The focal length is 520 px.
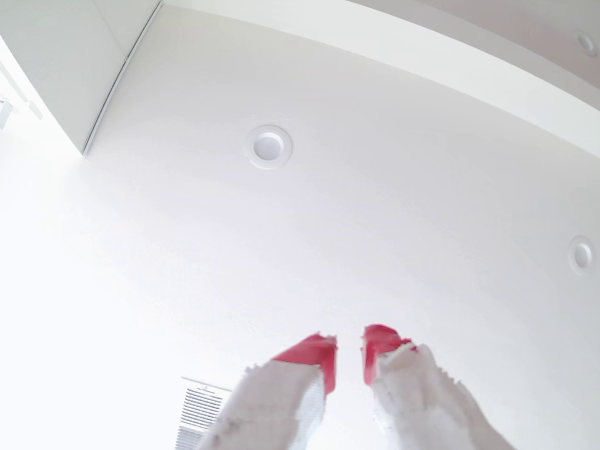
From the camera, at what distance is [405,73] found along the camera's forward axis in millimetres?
1841

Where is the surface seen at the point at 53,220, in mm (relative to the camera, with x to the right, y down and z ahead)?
(-887, -20, 1645)

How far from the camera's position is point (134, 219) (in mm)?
1666

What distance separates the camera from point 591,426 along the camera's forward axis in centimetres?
162.3

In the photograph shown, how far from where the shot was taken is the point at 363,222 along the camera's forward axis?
67.46 inches

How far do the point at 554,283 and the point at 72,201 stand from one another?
1794 mm

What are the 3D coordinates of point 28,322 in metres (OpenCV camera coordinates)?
(-0.978, 0.343, 1.568)

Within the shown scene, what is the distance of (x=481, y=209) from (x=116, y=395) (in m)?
1.44

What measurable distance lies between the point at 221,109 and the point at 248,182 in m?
0.29

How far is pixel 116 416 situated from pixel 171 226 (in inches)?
27.02

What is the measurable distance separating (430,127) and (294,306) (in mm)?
807

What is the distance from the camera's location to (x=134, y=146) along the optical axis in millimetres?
1716

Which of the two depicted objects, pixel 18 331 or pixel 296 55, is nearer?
pixel 18 331

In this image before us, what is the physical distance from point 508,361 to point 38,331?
1682 millimetres

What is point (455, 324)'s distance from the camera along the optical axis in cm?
166.7

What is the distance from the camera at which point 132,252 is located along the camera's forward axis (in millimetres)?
1644

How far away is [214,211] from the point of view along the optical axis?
5.544ft

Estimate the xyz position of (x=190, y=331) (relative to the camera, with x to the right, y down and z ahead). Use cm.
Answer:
(-35.6, 34.2, 160.9)

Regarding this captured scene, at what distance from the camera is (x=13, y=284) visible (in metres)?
1.59
